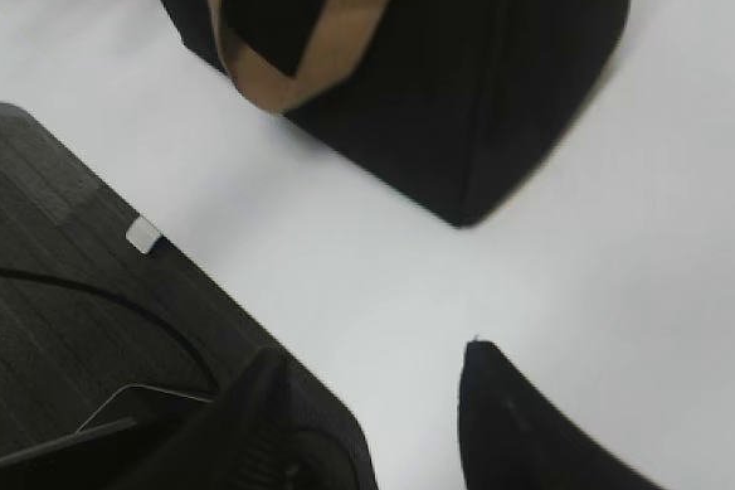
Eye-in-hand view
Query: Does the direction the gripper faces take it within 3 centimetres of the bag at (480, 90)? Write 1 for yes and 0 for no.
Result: 0
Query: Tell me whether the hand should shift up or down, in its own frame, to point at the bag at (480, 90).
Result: up
